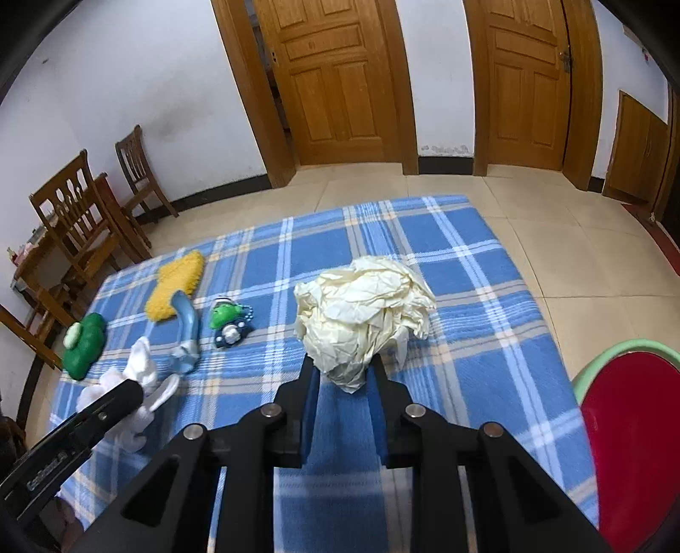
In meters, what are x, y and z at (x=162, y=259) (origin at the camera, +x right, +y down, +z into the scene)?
(-0.242, -0.050, 0.294)

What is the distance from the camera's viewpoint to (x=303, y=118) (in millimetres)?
1517

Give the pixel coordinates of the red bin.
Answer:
(629, 447)

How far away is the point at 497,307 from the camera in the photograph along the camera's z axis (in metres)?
0.155

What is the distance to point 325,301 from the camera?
106 millimetres

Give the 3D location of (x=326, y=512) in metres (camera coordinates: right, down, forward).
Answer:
(-0.007, 0.109, 0.098)

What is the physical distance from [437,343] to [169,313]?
22.6 centimetres

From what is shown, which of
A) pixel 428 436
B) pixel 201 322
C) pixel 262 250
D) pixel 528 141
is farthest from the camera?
pixel 528 141

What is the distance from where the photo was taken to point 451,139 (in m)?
1.219

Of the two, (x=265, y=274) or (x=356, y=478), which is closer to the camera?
(x=356, y=478)

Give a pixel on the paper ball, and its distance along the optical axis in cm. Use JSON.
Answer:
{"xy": [366, 315], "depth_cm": 10.3}

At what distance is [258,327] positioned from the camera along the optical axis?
185mm

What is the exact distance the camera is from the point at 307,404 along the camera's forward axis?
0.268 ft

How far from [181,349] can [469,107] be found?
161.0 cm

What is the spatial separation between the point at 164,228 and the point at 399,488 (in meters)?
2.362

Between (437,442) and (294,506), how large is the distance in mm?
95

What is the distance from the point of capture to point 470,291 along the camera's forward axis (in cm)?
16.8

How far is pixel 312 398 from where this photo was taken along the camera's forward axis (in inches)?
3.59

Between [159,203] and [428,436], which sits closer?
[428,436]
